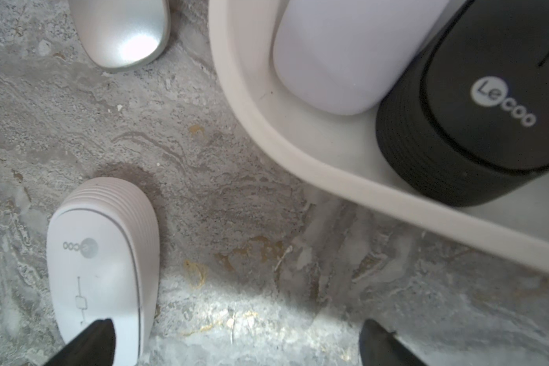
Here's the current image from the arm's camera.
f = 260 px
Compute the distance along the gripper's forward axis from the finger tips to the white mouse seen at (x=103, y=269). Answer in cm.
~3.7 cm

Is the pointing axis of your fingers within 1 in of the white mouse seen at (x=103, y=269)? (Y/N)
N

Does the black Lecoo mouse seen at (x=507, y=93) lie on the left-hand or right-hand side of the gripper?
right

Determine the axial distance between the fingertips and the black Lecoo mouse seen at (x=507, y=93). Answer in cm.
~2.8 cm

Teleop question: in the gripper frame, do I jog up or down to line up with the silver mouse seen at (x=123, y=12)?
up

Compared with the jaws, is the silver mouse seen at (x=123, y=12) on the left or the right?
left

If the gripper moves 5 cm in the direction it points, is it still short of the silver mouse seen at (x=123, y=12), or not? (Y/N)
Y

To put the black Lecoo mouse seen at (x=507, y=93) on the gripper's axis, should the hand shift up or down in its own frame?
up

